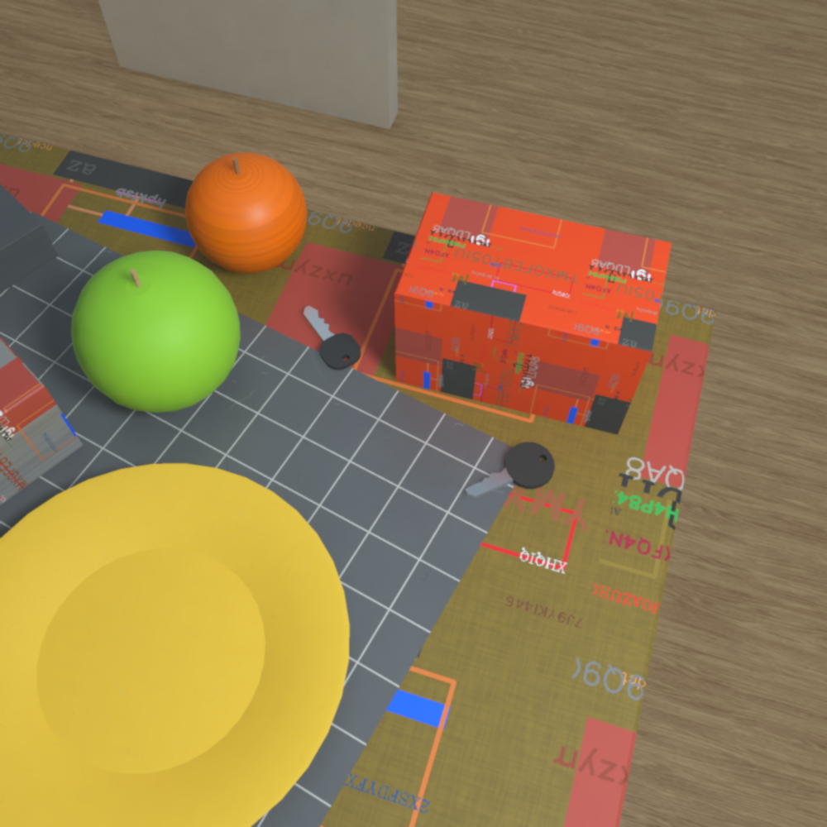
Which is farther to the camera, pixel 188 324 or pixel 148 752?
pixel 188 324

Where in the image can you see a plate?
[164, 652]

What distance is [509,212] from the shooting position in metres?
0.445

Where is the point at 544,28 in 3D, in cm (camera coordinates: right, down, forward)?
(28.9, -84.7, 199.2)

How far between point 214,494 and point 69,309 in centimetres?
15.6

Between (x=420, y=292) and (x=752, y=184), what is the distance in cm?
154.0

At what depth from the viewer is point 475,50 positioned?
1953 mm

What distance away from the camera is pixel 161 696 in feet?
1.306

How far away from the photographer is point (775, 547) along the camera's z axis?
4.519 ft

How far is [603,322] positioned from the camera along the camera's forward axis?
1.351 feet

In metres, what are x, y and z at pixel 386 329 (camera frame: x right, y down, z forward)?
(-0.015, -0.047, 0.505)

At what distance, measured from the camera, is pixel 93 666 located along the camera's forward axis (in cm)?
40.4

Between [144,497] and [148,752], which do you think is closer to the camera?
[148,752]

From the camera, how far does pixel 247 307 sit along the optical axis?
0.512 m

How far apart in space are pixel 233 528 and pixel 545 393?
16.7 centimetres

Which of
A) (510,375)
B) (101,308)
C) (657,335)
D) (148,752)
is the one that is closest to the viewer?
(148,752)

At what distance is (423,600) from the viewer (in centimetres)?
42.5

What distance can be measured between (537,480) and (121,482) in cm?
20.4
